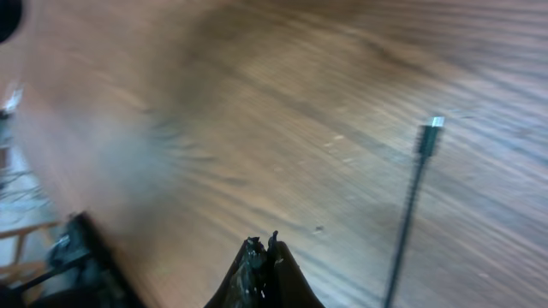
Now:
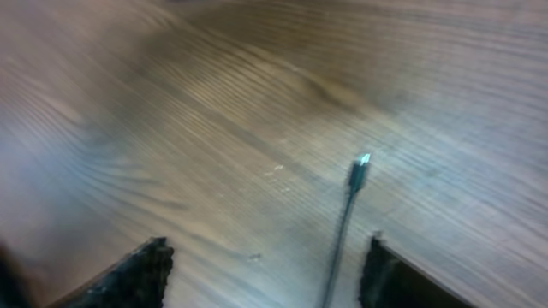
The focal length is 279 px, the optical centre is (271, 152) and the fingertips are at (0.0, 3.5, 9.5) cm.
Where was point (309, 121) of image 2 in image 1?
[370, 86]
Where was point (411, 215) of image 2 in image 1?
[495, 183]
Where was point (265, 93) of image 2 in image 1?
[320, 61]
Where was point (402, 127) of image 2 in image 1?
[481, 84]
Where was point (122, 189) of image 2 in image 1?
[185, 168]
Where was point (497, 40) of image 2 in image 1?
out of view
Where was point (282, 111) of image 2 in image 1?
[339, 78]
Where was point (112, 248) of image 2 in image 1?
[183, 224]
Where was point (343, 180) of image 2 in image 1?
[411, 147]
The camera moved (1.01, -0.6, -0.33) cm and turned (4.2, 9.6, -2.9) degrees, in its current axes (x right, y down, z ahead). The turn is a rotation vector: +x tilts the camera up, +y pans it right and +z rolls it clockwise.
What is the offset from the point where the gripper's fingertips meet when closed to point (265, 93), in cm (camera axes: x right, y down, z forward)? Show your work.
Match in image 1: (320, 61)
Lens distortion: small
Without the rotation = (320, 61) rotated by (-4.2, -9.6, 2.9) degrees = (276, 86)
Parallax in x = 276 - 265 = 11 px
Pixels from centre = 276 - 271 = 5 px
Depth = (focal length * move right - pixels from centre * move ahead) / parallax = (279 * 1.01 - 5 * (-0.33)) / 11 = (281.79 - (-1.65)) / 11 = 283.44 / 11 = 25.8 cm
Right of the camera = (x - centre x) * depth / focal length = (265 - 271) * 25.8 / 279 = -0.6 cm
Down from the camera = (y - centre y) * depth / focal length = (93 - 152) * 25.8 / 279 = -5.5 cm
Offset = (right, down, depth) - fingertips = (-0.6, -5.5, 25.8) - (0.0, 3.5, 9.5) = (-0.6, -9.0, 16.3) cm
Between the fingers? no
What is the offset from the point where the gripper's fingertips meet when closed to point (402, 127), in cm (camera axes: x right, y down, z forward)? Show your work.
Match in image 1: (481, 84)
Lens distortion: small, but the shift is too small to rely on once the turn is undone
Depth ≈ 20.9 cm
Right of the camera = (x - centre x) * depth / focal length = (402 - 271) * 20.9 / 279 = 9.8 cm
Down from the camera = (y - centre y) * depth / focal length = (127 - 152) * 20.9 / 279 = -1.9 cm
Offset = (right, down, depth) - fingertips = (9.8, -1.9, 20.9) - (0.0, 3.5, 9.5) = (9.8, -5.4, 11.4) cm
Between the fingers? no
